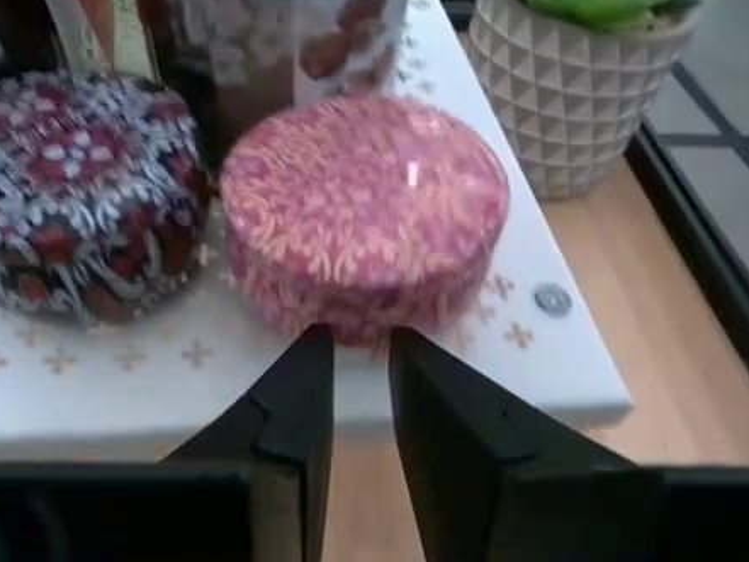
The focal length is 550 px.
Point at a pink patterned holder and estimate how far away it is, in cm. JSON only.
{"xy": [364, 185], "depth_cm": 11.6}
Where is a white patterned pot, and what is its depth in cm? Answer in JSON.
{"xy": [573, 78], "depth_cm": 32.6}
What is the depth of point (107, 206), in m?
0.109
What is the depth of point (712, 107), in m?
2.067
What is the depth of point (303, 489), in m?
0.065
